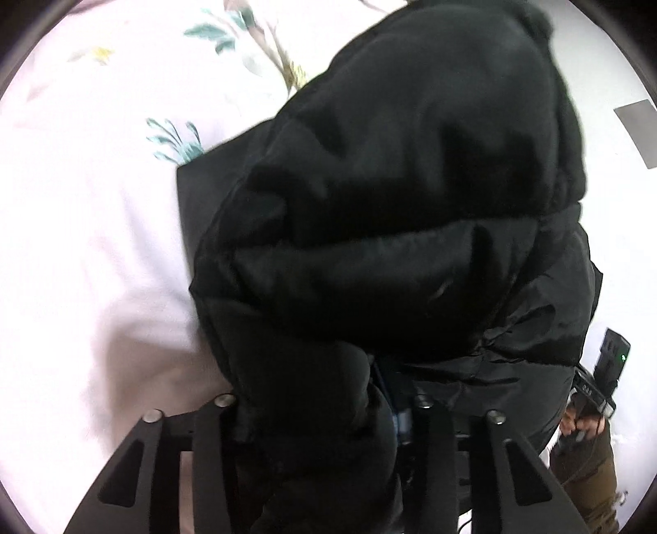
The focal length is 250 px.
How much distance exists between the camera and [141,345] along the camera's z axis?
74 millimetres

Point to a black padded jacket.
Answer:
[389,206]

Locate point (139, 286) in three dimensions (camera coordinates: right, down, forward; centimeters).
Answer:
(-6.7, 0.0, 7.3)

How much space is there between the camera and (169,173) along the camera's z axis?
7.7 cm

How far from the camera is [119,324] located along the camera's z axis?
0.07m

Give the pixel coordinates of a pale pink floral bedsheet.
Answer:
(82, 225)

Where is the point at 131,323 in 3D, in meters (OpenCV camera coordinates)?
(-0.072, 0.014, 0.072)

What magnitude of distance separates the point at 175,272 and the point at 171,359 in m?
0.03

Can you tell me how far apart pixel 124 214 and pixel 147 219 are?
0.01 m

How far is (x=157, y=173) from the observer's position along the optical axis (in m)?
0.07

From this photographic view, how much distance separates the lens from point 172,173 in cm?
7.8

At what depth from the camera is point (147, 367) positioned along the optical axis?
0.07 metres

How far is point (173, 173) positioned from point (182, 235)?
26 millimetres

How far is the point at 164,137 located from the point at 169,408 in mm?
110

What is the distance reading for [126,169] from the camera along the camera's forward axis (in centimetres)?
6.8

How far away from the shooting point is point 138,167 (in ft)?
0.23
